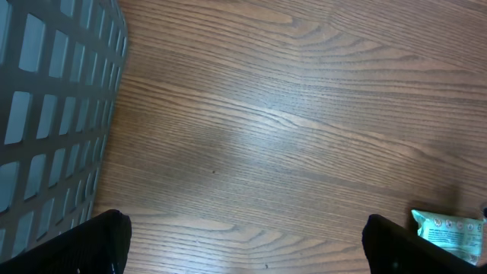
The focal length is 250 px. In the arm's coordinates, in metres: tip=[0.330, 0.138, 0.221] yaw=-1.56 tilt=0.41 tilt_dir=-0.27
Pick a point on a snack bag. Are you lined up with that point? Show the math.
Snack bag: pixel (453, 232)
Going straight down, the gripper lands at: (223, 152)
Gap right in the image ≈ 0.334 m
Gap up in the image ≈ -0.118 m
Image right, in the arm's axes = (cos(yaw), sin(yaw)) = (cos(-1.56), sin(-1.56)) = (0.011, -1.000)
Image up, in the arm's axes = (-sin(yaw), cos(yaw)) = (1.000, 0.011)
Move = gap right × image right + gap up × image up = 0.334 × (0.011, -1.000) + (-0.118) × (1.000, 0.011) = (-0.114, -0.335) m
Target = tip + move = (0.330, 0.138) + (-0.114, -0.335) = (0.216, -0.197) m
Distance to move = √((-0.114)² + (-0.335)²) = 0.354 m
Lined up (within 0.02 m)? 0.354 ≥ 0.02, so no
